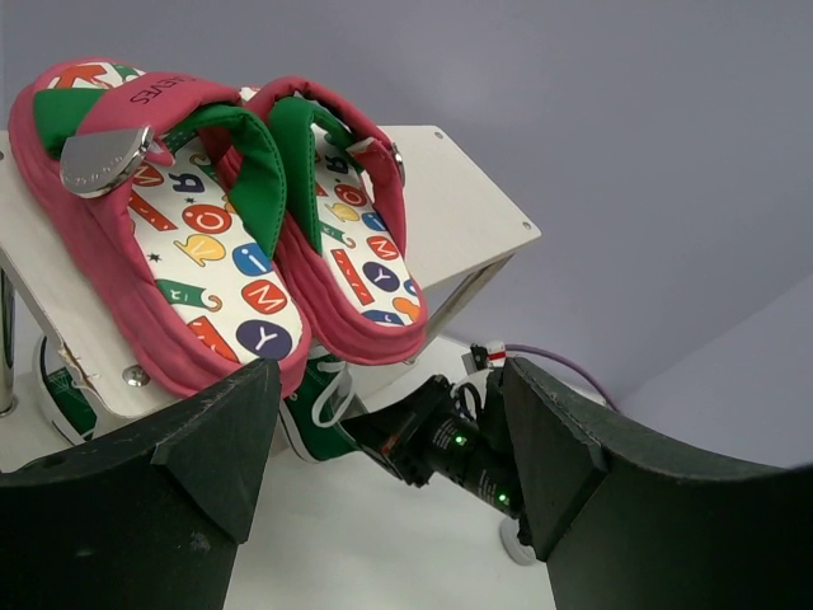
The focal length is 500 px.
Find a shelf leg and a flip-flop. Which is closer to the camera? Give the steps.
Shelf leg: pixel (4, 352), depth ~ 38.0 cm
Flip-flop: pixel (173, 253), depth ~ 23.8 cm
Compare the depths: 23.8 < 38.0
Closer: flip-flop
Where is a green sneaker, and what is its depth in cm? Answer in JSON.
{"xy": [311, 412], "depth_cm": 47.7}
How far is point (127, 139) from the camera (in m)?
0.214
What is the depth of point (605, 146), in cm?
66.3
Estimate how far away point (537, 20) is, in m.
0.554
